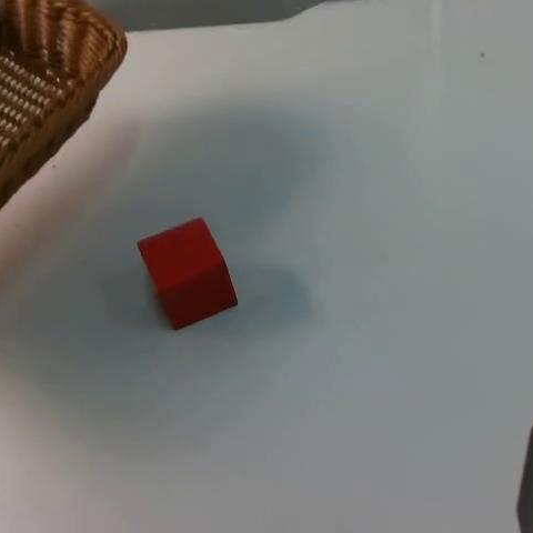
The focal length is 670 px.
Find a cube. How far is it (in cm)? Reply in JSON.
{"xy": [188, 273], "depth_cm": 45.0}
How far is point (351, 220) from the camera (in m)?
0.534
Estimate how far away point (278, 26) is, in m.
0.714
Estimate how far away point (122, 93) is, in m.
0.665
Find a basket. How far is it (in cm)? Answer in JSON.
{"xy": [30, 90], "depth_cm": 51.6}
